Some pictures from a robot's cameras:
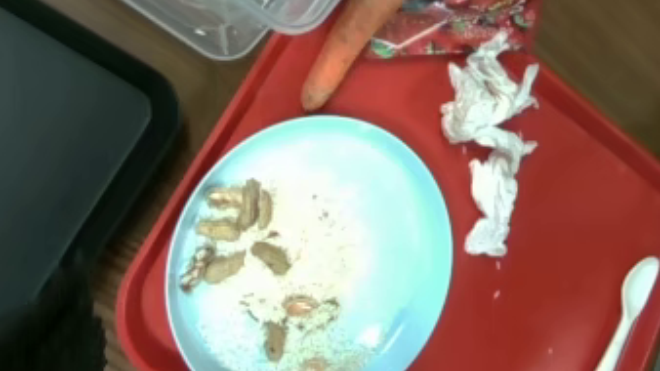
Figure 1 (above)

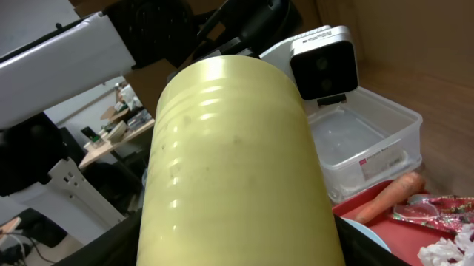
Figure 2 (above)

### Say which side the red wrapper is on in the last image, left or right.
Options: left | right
right

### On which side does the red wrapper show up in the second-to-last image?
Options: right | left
right

